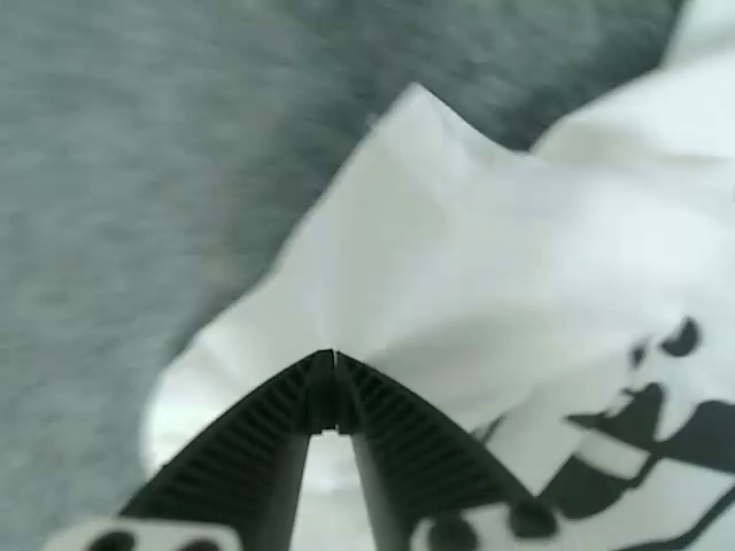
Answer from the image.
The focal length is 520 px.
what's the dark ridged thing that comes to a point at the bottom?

the gripper's fingers

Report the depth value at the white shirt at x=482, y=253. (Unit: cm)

The camera is separated from the white shirt at x=482, y=253 by 13.9 centimeters.

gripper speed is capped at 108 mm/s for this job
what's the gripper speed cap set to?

108 mm/s

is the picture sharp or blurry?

pretty blurry

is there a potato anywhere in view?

no

